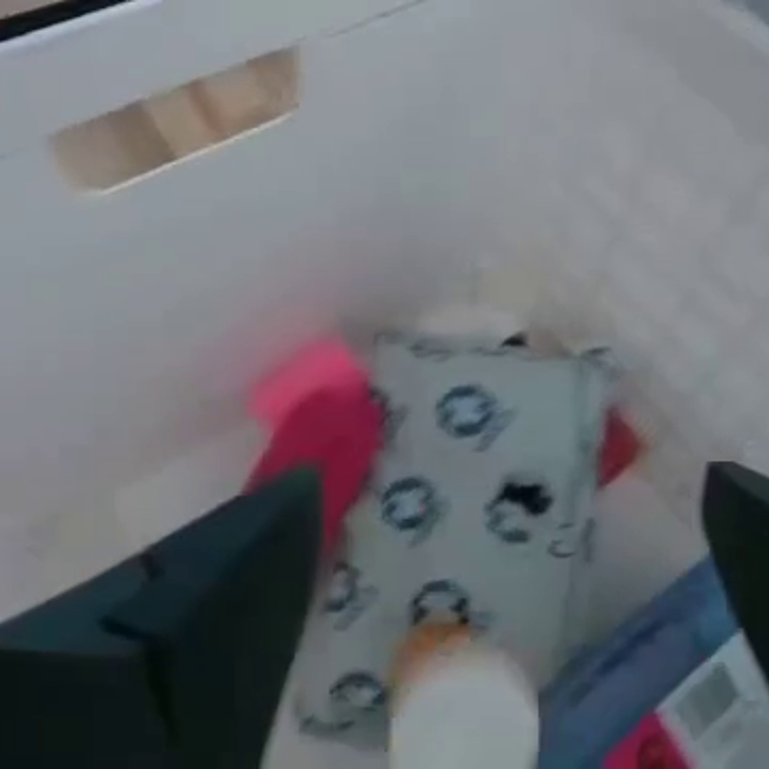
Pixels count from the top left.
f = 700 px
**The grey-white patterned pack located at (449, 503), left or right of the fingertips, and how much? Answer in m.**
0.018 left

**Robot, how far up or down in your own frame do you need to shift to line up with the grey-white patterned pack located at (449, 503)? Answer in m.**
0.098 down

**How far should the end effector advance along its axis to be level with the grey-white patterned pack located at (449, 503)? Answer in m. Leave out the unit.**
0.168

